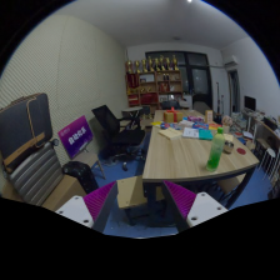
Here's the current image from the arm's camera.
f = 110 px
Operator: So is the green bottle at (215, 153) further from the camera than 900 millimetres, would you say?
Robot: Nope
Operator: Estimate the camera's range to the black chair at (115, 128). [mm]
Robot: 1852 millimetres
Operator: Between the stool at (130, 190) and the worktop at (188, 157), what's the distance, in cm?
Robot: 58.1 centimetres
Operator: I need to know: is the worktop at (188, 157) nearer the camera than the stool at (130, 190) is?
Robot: Yep
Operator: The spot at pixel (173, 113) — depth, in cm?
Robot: 113.4 centimetres
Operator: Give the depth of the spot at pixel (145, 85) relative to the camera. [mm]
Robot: 3241 millimetres
